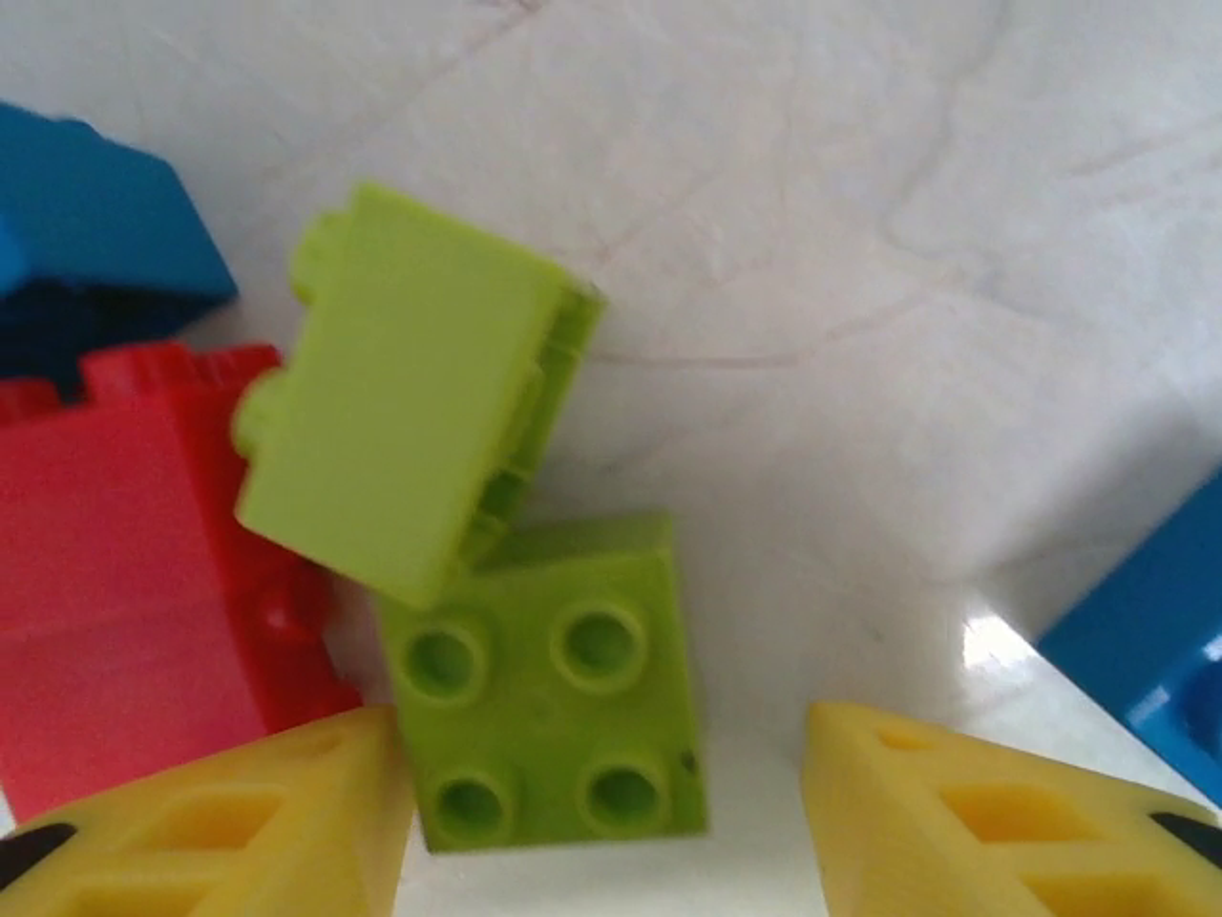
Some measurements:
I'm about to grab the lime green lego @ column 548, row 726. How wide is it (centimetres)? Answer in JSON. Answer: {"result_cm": 3.0}
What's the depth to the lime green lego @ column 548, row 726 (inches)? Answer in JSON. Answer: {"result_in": 3.0}
